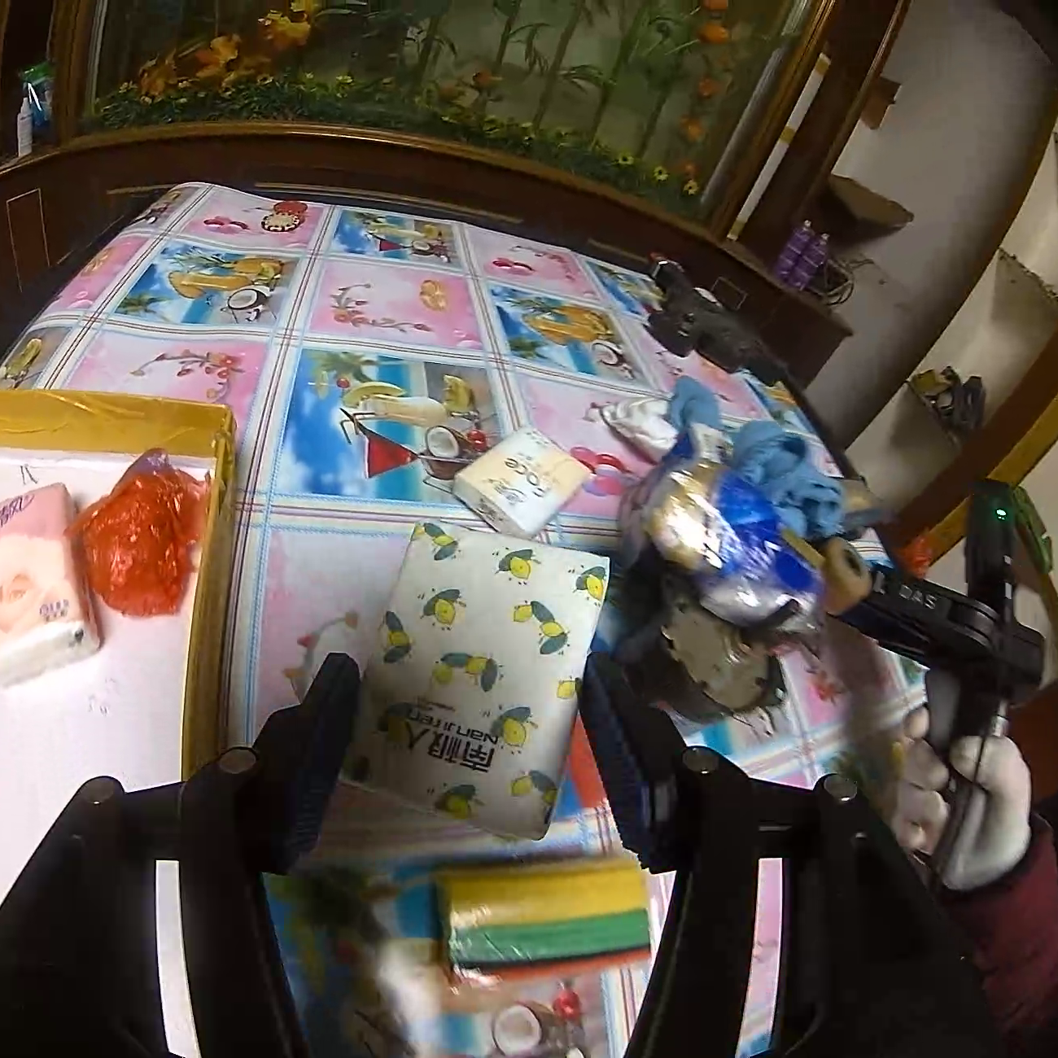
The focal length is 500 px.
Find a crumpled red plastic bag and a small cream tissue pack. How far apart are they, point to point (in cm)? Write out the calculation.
Crumpled red plastic bag: at (139, 540), depth ~ 16.1 cm
Small cream tissue pack: at (522, 488), depth ~ 25.0 cm
Difference in the image plane ~ 15.4 cm
Depth difference = 25.0 - 16.1 = 8.9 cm
Distance = sqrt(difference in the image plane**2 + depth difference**2) = sqrt(15.4**2 + 8.9**2) = 17.8 cm
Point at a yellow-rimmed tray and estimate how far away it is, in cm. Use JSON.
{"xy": [212, 521], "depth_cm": 16.4}
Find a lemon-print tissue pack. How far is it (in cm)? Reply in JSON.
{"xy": [488, 667], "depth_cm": 11.3}
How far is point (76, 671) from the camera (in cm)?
14.5
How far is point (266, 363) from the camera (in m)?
0.281
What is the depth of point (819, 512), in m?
0.186
